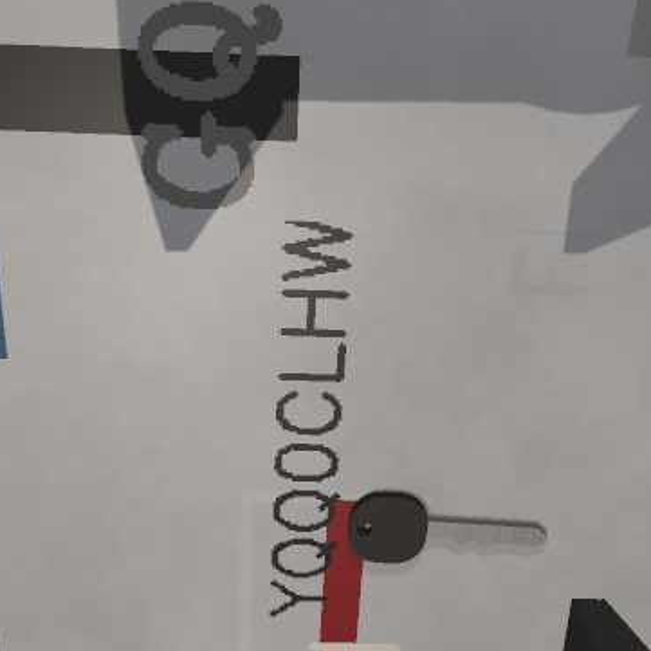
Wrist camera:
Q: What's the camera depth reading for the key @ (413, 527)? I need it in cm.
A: roughly 23.9cm
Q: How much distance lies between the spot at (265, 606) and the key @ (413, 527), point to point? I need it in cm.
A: roughly 4.9cm
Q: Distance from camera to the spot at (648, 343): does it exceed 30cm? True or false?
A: false
